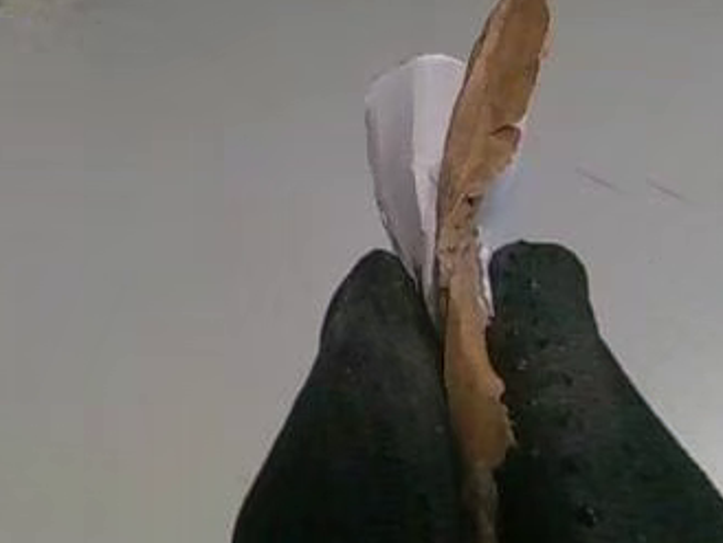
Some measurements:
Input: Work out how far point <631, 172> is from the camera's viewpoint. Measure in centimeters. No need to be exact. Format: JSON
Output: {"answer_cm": 36}
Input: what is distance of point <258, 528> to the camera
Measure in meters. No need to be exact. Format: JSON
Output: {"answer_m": 0.06}
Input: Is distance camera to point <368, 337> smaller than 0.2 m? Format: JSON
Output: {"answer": true}
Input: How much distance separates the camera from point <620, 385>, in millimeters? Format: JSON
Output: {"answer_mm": 70}
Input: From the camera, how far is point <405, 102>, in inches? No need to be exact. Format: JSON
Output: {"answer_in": 5}
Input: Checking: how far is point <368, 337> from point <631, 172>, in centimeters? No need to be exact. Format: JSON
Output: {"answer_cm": 31}
